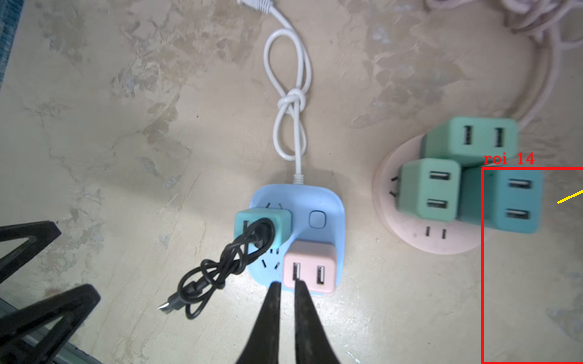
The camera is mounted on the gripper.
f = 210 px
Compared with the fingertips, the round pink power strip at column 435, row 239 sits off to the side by 13.0 cm to the right.
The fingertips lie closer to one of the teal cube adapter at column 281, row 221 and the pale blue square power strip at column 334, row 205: the teal cube adapter.
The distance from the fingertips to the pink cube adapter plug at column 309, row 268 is 6.0 cm.
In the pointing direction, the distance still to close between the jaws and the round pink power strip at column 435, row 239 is 7.4 cm.
